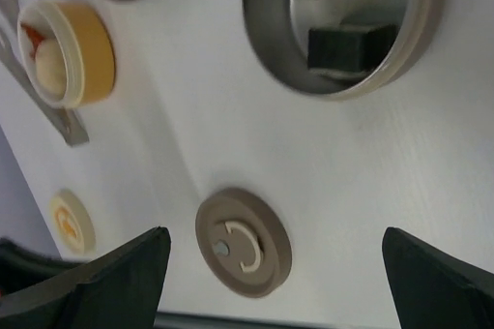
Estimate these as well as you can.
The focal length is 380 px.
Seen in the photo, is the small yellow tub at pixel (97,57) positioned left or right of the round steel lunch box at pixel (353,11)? left
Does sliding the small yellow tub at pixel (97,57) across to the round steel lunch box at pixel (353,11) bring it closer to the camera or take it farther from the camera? closer
